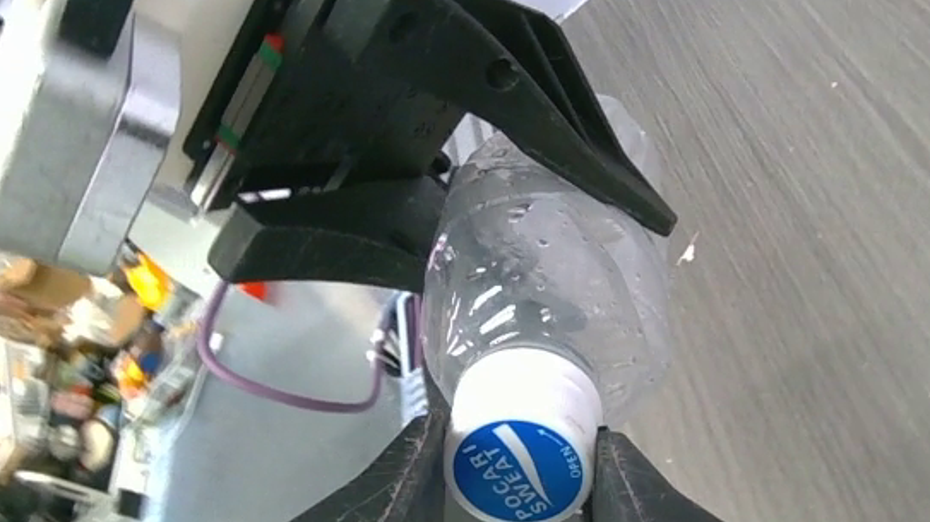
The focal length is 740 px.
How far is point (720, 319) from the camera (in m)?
0.409
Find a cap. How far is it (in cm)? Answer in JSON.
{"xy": [528, 401], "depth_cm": 13.6}
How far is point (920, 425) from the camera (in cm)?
31.8
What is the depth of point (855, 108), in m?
0.411
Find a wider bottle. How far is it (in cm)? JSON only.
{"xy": [548, 346], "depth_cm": 15.8}
